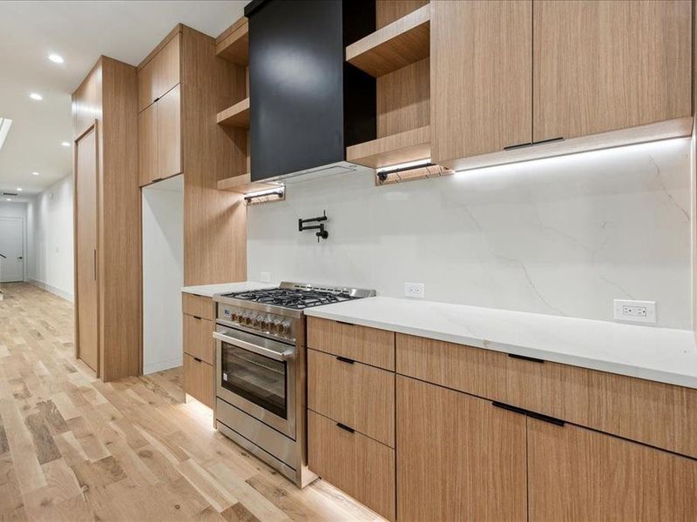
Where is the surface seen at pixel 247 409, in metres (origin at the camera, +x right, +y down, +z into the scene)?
(-0.61, 0.90, 2.20)

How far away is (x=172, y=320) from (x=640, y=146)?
381 cm

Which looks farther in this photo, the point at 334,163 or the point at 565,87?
the point at 334,163

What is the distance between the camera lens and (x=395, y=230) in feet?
7.34

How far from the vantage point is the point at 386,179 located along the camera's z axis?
2246 millimetres

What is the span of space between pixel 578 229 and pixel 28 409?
382 centimetres

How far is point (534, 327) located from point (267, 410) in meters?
1.45

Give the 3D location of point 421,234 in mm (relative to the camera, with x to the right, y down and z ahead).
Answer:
(416, -153, 2127)

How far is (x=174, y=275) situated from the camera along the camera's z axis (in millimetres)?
3695

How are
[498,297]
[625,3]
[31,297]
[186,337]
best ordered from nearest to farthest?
[625,3], [498,297], [186,337], [31,297]

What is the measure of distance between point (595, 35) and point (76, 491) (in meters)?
3.01

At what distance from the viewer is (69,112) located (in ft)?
15.1

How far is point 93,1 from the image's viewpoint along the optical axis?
2.54 metres

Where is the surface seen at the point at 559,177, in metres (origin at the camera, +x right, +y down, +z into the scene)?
(0.94, -0.37, 1.68)

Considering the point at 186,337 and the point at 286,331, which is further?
the point at 186,337

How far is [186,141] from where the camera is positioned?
2.92 meters

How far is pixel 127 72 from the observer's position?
342 centimetres

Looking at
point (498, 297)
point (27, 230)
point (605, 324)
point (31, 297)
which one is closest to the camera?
point (605, 324)

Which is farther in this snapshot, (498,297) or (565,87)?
(498,297)

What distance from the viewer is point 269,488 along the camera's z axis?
189cm

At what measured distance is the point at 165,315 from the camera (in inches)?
143

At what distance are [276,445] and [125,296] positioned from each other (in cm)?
226

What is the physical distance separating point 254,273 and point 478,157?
7.16 ft
